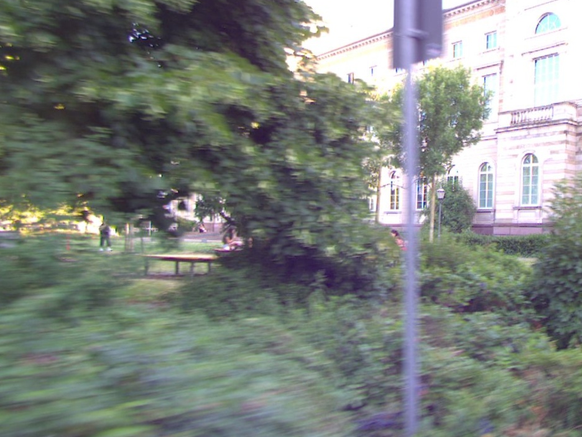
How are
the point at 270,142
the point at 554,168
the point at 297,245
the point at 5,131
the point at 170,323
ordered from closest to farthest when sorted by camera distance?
the point at 5,131 < the point at 170,323 < the point at 297,245 < the point at 270,142 < the point at 554,168

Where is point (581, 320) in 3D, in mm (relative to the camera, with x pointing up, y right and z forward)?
(-1034, 3043, 6100)

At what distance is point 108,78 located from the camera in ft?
16.3

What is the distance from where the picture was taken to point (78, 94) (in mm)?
4800

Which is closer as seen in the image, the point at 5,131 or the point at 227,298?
the point at 5,131

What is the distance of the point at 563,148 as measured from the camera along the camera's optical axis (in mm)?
36032

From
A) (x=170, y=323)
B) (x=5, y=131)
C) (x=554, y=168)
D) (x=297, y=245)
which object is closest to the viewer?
(x=5, y=131)

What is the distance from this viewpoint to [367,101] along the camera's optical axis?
6.79 m

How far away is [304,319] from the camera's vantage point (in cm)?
551

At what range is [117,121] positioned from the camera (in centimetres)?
564

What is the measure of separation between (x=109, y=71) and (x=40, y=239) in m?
1.55

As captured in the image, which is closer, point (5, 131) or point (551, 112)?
point (5, 131)

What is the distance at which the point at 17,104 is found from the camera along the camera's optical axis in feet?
16.1

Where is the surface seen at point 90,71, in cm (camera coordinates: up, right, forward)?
(102, -143, 478)

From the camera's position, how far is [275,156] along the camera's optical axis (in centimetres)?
607

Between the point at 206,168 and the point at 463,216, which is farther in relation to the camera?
the point at 463,216

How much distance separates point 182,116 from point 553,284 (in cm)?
423

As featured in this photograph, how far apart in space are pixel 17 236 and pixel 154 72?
144cm

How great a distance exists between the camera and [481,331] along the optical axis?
20.5 ft

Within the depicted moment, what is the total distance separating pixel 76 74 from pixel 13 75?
0.57 m

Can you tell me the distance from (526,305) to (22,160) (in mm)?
5372

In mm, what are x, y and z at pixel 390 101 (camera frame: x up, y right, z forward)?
(1336, 1187, 7250)

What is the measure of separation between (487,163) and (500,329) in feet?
126
